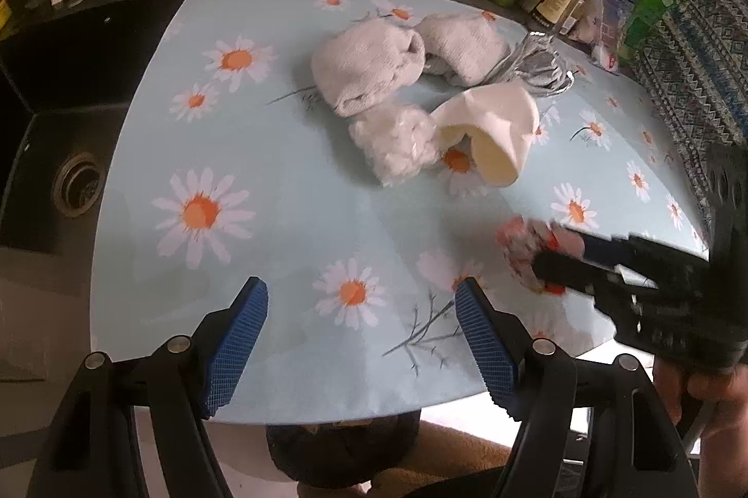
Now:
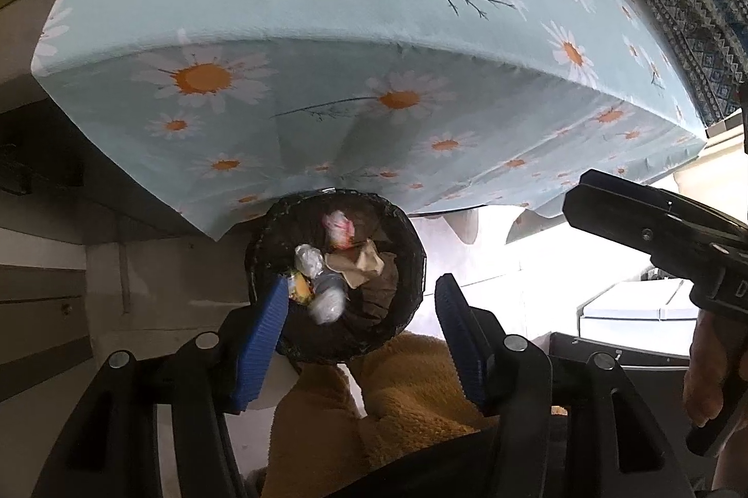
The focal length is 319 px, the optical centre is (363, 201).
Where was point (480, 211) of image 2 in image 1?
hidden
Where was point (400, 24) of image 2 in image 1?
[363, 407]
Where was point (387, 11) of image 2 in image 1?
[355, 396]
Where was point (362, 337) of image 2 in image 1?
[361, 466]
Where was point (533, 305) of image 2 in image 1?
hidden
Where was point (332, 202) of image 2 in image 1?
hidden
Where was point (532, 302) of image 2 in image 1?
hidden
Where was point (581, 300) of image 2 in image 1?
hidden
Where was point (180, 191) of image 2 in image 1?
hidden
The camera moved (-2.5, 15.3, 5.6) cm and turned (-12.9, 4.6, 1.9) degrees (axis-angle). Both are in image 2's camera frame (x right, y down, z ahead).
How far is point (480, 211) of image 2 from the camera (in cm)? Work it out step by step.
In image 1: hidden, so can't triangulate
Depth by eye ≈ 113.7 cm
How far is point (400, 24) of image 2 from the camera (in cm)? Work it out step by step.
In image 1: (363, 407)
Lens distortion: too large to triangulate
Depth by eye ≈ 11.8 cm
